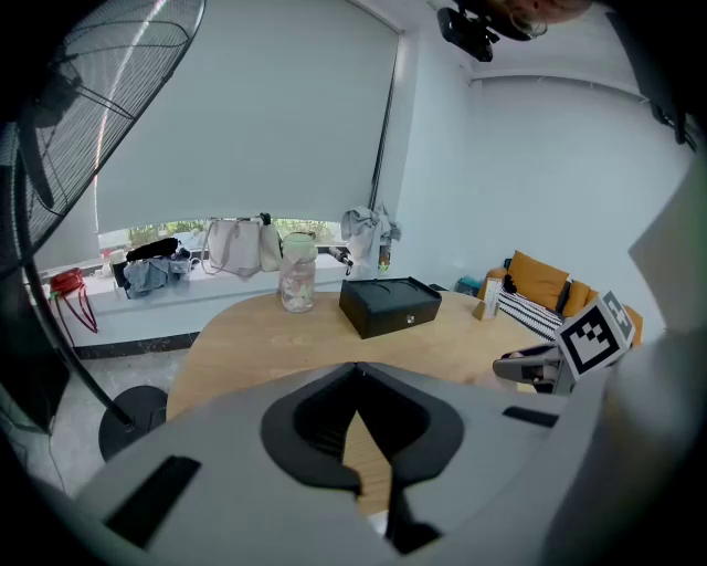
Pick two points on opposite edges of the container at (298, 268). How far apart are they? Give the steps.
Physical span ≈ 7.4 cm
Edge pixels: (281, 270), (314, 273)
Apparent span = √((314 - 281)² + (273 - 270)²) = 33 px
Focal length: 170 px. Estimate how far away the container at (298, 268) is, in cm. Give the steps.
Depth = focal length · physical span / apparent span = 170 · 7.4 / 33 = 38.1 cm
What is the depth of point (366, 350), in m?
0.31
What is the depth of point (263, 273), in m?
0.75
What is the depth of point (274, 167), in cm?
75.7
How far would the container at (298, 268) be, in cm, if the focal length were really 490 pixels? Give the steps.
Depth = focal length · physical span / apparent span = 490 · 7.4 / 33 = 109.9 cm
